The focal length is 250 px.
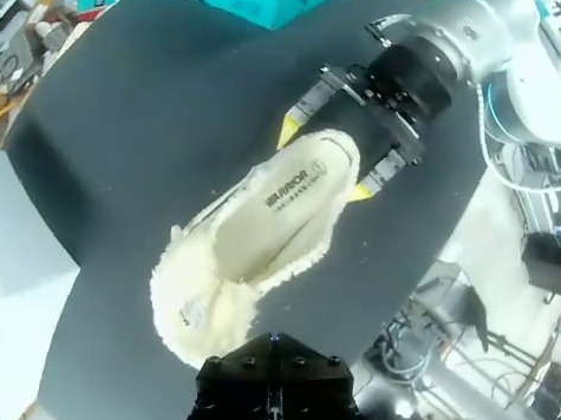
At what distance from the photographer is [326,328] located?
280 mm

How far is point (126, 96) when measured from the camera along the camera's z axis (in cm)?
25.2

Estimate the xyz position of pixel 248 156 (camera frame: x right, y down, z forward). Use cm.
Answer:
(-3.5, -6.0, 27.1)

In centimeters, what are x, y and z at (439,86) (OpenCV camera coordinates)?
(12.9, -10.6, 15.6)

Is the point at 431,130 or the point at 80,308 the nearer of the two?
the point at 80,308

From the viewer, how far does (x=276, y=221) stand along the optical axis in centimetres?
25.0

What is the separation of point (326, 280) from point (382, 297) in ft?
0.279

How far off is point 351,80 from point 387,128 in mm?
59

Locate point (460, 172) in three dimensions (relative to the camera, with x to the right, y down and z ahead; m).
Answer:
(0.279, -0.069, 0.315)

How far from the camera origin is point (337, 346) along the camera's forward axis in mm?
282

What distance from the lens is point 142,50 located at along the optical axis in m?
0.254

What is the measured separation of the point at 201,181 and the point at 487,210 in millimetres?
1715

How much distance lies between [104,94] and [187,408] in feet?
1.483

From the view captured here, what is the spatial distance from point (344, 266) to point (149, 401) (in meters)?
0.339

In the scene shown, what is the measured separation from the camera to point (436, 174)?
12.06 inches

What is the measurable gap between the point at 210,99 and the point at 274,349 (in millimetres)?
270

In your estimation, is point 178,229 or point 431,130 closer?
point 178,229

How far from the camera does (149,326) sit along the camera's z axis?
0.818 ft

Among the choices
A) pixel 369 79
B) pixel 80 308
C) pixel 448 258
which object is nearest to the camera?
pixel 369 79

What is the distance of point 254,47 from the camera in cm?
27.4

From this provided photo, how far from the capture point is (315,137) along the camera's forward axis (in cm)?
24.6

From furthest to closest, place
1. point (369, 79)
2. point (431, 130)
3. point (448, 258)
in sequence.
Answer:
point (448, 258) > point (431, 130) > point (369, 79)

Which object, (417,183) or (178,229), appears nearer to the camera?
(178,229)
